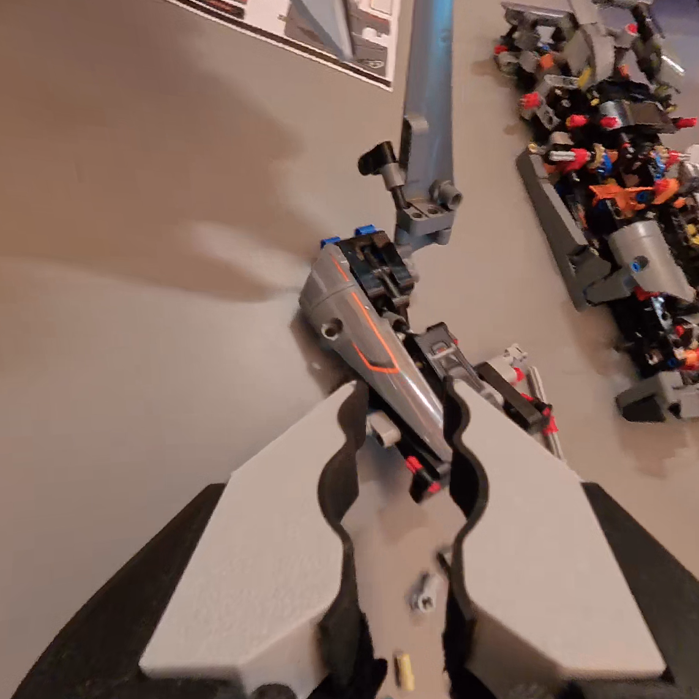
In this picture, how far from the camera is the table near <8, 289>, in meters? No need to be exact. 0.20 meters.
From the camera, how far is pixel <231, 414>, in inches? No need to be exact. 8 inches.
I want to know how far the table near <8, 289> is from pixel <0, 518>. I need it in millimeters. 82 millimeters.
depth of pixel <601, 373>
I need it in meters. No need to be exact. 0.26 meters.
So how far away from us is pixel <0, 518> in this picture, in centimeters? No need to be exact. 16 centimeters.
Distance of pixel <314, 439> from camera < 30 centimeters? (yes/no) Yes.
